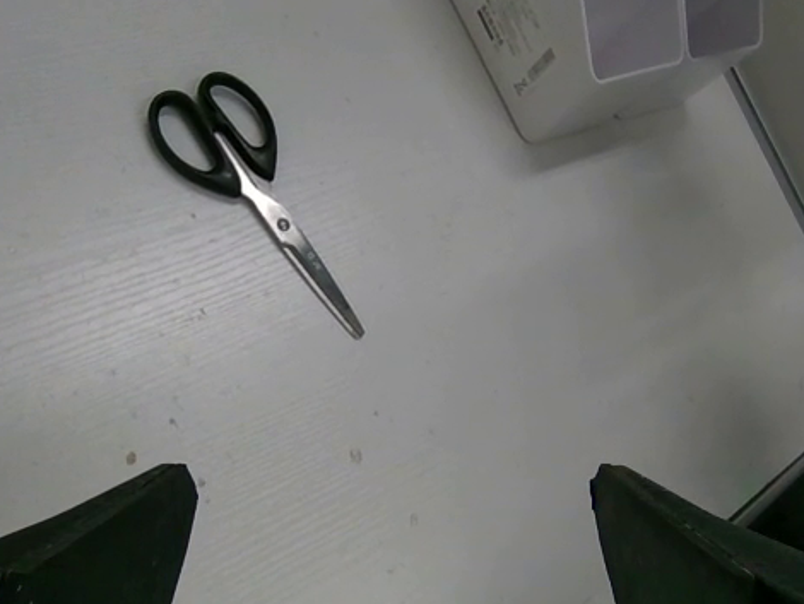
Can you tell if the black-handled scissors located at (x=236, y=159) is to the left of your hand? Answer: yes
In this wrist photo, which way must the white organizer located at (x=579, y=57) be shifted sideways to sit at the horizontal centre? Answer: left
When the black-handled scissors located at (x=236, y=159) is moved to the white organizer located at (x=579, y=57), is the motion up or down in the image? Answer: up
